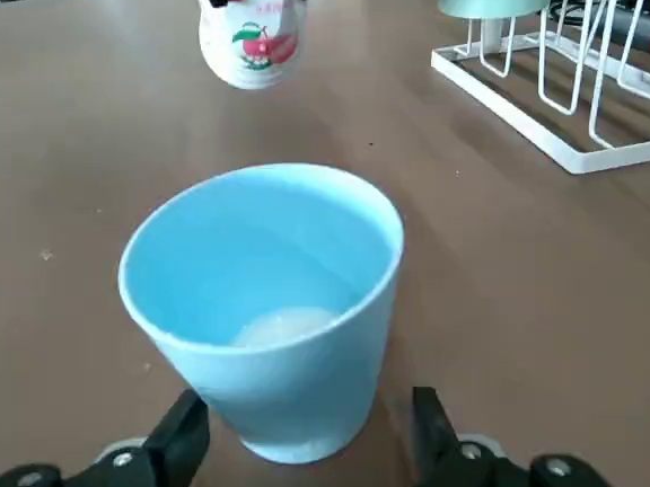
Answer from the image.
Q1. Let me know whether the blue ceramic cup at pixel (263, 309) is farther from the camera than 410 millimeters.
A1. No.

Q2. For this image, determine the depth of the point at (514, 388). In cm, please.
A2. Depth: 16.7 centimeters.

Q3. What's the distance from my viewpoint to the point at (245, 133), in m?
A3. 0.359 meters from the camera.

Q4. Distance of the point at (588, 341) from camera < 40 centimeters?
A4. Yes.

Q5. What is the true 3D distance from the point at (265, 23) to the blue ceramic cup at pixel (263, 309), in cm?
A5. That's roughly 12.8 centimeters.

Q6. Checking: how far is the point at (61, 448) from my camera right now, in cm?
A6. Its depth is about 16.8 centimeters.

